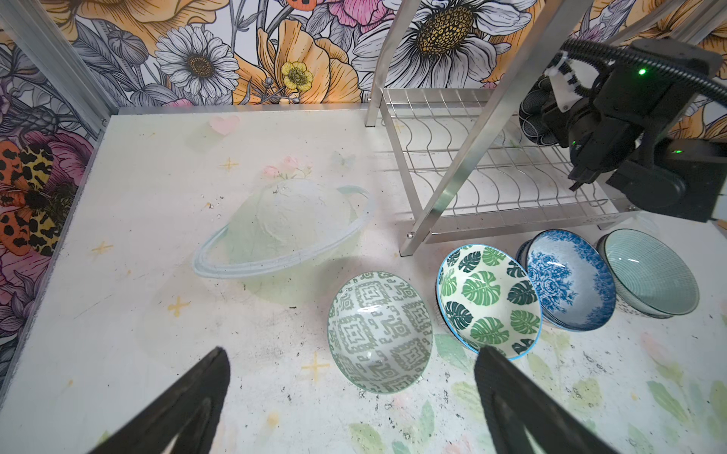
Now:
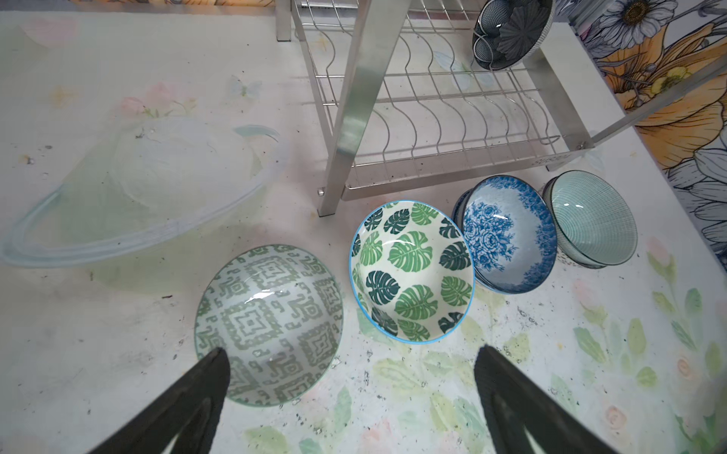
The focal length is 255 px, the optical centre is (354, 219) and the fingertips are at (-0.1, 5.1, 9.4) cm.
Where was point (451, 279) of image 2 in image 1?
[519, 312]
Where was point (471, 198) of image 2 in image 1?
[531, 247]
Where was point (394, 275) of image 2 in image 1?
[468, 307]
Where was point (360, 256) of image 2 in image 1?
[441, 286]
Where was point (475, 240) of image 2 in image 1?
[536, 284]
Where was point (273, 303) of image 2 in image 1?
[369, 320]
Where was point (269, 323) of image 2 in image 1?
[367, 336]
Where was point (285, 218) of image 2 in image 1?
[375, 256]
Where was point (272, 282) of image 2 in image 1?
[369, 303]
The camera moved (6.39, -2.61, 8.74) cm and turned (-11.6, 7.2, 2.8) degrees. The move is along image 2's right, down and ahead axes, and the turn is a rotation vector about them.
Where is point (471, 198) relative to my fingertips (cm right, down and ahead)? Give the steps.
Same point in image 1: (531, 247)
Lens distortion: small, but non-square pixels can throw off triangulation
Depth by eye ~ 29.4 cm
Right of the camera ~ 13.5 cm
Down from the camera ~ -2.2 cm
Offset = (right, down, depth) - fingertips = (13.5, -2.2, 29.4) - (-0.1, 5.1, 9.4) = (13.6, -7.3, 20.0) cm
Between the fingers? no
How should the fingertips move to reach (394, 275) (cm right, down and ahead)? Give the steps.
Same point in image 1: (468, 307)
Lens distortion: small
Corrected for the turn = (468, 307) rotated by (11.6, -7.2, -2.8) degrees = (430, 245)
Parallax in x = 430 - 394 = 36 px
Pixels from centre = 430 - 354 = 76 px
Depth = (focal length * move right - pixels from centre * move ahead) / parallax = (255 * 6.39 - 76 * 8.74) / 36 = (1629.45 - 664.24) / 36 = 965.21 / 36 = 26.8 cm
Right of the camera ~ 4.2 cm
Down from the camera ~ 5.6 cm
Offset = (right, down, depth) - fingertips = (4.2, 5.6, 26.8) - (-0.1, 5.1, 9.4) = (4.3, 0.5, 17.4) cm
Between the fingers? no
